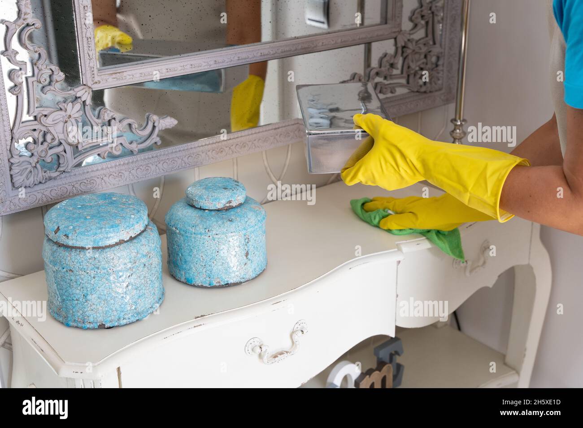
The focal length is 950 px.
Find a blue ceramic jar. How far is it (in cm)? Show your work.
Pixel: (102, 261)
Edges: (95, 194), (108, 327)
Apparent span = sqrt((108 - 95)^2 + (327 - 194)^2) = 134 px
Physical span ≈ 20.8 cm
Distance = focal length * physical span / apparent span = 950 * 20.8 / 134 = 147.5 cm
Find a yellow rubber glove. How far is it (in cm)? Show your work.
Pixel: (430, 164)
Edges: (358, 149), (503, 182)
Apparent span = sqrt((503 - 358)^2 + (182 - 149)^2) = 149 px
Physical span ≈ 24.3 cm
Distance = focal length * physical span / apparent span = 950 * 24.3 / 149 = 154.9 cm
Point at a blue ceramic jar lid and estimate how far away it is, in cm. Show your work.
Pixel: (95, 220)
Edges: (44, 226), (147, 215)
Apparent span = sqrt((147 - 44)^2 + (226 - 215)^2) = 104 px
Physical span ≈ 16.1 cm
Distance = focal length * physical span / apparent span = 950 * 16.1 / 104 = 147.1 cm
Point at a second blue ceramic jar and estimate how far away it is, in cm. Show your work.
Pixel: (215, 235)
Edges: (211, 286), (221, 177)
Apparent span = sqrt((221 - 211)^2 + (286 - 177)^2) = 109 px
Physical span ≈ 18.3 cm
Distance = focal length * physical span / apparent span = 950 * 18.3 / 109 = 159.5 cm
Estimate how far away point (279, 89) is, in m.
1.818
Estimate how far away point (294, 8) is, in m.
1.781
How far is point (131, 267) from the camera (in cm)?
147.5
